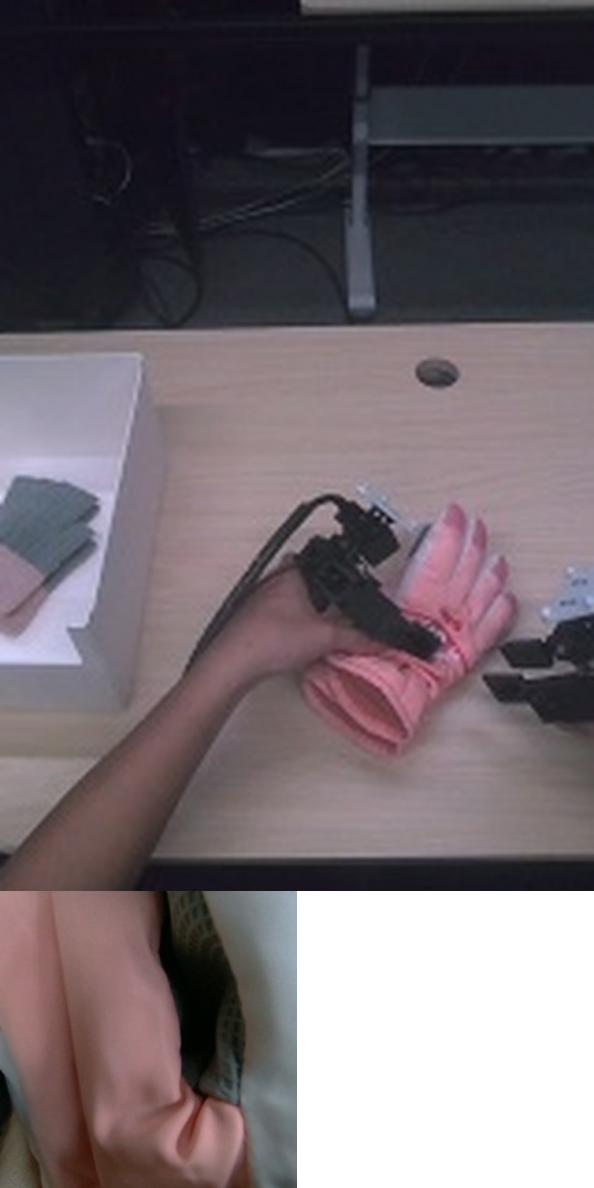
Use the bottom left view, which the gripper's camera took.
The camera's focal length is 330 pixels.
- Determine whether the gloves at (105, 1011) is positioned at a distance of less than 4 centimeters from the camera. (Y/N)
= N
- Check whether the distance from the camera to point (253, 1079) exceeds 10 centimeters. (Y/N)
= N
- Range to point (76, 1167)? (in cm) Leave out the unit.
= 7.4
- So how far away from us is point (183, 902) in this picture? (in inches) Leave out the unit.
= 2.4
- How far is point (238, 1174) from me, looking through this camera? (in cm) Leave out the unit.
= 6.5
